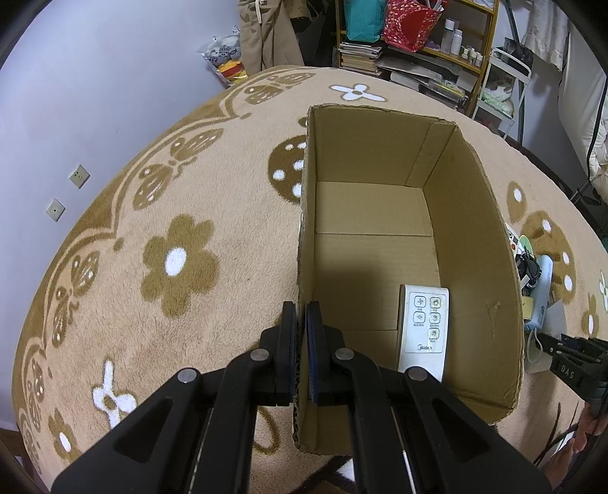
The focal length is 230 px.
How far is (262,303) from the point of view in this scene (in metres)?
0.21

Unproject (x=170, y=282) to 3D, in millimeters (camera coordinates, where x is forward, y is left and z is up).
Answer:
(232, 145, -38)

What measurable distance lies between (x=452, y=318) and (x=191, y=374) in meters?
0.21

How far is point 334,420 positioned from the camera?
16.2 cm

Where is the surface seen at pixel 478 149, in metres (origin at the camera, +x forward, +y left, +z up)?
(0.293, -0.309, 0.170)

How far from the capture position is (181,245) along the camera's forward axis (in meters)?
0.25

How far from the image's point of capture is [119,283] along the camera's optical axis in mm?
236

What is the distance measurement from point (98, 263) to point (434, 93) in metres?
1.30

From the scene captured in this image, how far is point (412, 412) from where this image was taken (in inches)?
2.10

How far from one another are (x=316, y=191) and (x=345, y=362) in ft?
0.70

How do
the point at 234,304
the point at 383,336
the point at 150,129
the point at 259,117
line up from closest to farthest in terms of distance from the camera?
the point at 383,336 → the point at 234,304 → the point at 259,117 → the point at 150,129

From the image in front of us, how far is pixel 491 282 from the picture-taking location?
129mm

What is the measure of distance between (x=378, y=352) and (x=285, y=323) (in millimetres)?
129

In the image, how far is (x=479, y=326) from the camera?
13.7 cm

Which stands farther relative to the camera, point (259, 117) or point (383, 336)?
point (259, 117)

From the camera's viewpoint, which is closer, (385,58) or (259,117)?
(259,117)

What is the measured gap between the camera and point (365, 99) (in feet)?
1.17
